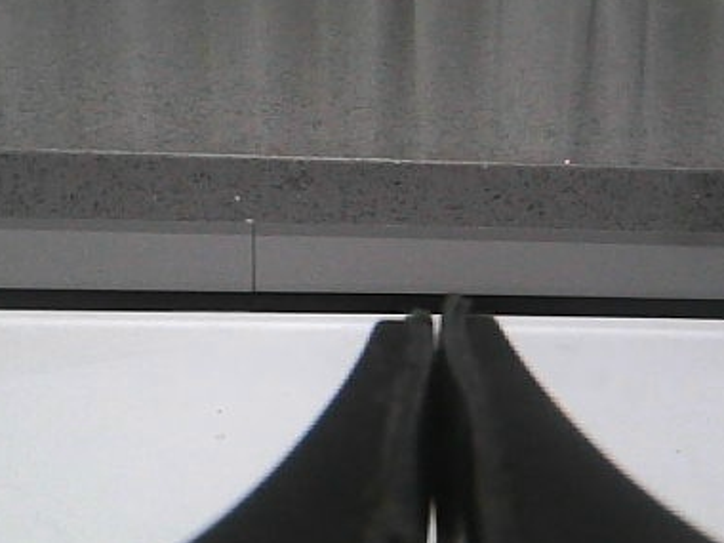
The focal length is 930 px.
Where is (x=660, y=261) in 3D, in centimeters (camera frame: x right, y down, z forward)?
(17.6, -0.5, 54.3)

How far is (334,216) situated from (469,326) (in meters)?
0.404

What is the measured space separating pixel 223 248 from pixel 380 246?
3.51 inches

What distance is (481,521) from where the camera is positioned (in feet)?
0.252

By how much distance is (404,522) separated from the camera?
7.9 centimetres

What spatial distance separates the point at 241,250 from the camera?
1.789ft

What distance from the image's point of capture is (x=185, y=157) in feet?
1.660

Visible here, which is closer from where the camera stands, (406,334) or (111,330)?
(406,334)

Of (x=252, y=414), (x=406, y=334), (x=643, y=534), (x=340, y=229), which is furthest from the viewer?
(x=340, y=229)

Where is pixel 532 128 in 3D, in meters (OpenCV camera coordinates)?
(0.105, -0.088, 0.566)

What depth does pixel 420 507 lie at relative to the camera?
0.090 meters

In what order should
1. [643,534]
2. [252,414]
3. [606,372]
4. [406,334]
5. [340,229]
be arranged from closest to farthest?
[643,534]
[406,334]
[252,414]
[606,372]
[340,229]

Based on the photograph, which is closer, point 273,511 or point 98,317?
point 273,511

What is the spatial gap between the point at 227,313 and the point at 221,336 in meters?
0.024

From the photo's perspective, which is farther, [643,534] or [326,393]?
[326,393]

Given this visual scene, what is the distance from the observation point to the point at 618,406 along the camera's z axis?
470mm

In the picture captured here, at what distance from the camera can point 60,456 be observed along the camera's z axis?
1.427 ft

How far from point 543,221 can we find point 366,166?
104mm

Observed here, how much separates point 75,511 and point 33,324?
0.161 m

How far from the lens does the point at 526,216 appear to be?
0.517 m

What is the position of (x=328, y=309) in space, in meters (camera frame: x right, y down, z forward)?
(-0.019, 0.022, 0.557)

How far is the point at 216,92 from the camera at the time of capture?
0.622 m

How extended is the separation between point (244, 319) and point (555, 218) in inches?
7.28
